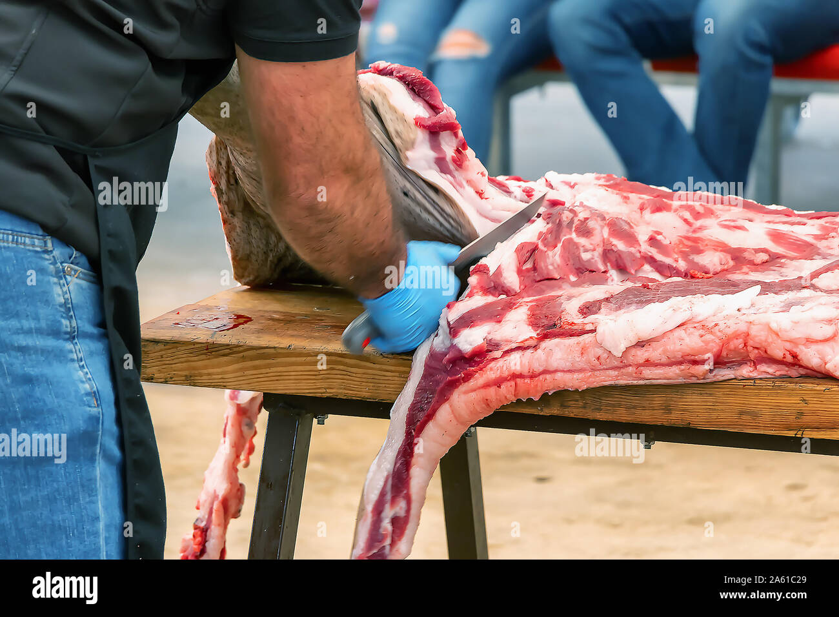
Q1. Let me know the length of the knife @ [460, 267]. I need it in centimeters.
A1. 29.4 cm

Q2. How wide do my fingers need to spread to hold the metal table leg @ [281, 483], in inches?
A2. 2.0 in

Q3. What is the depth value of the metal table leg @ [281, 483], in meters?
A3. 1.521 m

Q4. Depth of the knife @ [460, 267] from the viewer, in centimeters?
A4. 149.5 cm

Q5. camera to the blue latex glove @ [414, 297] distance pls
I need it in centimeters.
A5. 138.3 cm

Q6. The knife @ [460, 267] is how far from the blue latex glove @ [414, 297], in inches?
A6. 5.1 in

